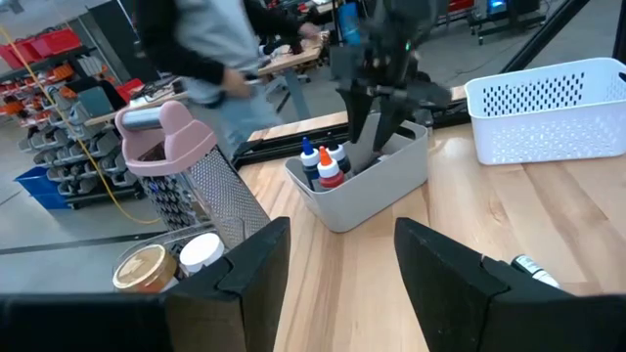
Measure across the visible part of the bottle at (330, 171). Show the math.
True size ≈ 4.8 cm
Edges: (327, 152), (333, 187)
Size in the image = sqrt((333 - 327)^2 + (187 - 152)^2) = 36 px
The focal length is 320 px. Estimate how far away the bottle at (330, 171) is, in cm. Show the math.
Distance from the camera = focal length * true size / size in the image = 320 * 4.8 / 36 = 42.7 cm
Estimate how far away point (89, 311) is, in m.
0.034
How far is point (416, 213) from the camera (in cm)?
43.4
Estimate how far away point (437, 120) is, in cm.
59.2
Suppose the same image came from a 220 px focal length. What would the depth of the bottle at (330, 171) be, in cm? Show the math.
Distance from the camera = focal length * true size / size in the image = 220 * 4.8 / 36 = 29.3 cm
